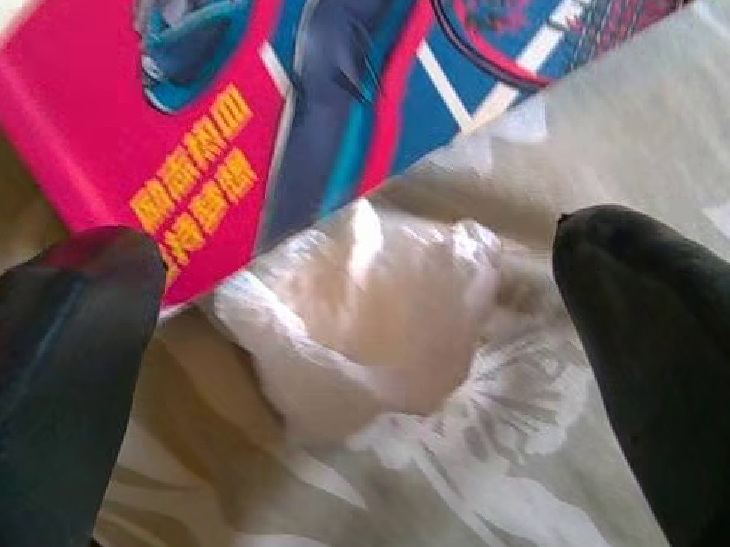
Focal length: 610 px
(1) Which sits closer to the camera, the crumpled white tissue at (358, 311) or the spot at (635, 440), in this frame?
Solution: The spot at (635, 440).
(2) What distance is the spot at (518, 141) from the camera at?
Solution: 11.4 cm.
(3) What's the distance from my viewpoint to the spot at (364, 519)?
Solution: 13.0 cm.
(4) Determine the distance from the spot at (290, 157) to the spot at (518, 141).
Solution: 4.3 cm.
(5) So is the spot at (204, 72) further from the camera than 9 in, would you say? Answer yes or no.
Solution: No.
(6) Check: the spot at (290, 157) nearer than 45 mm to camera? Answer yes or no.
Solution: No.
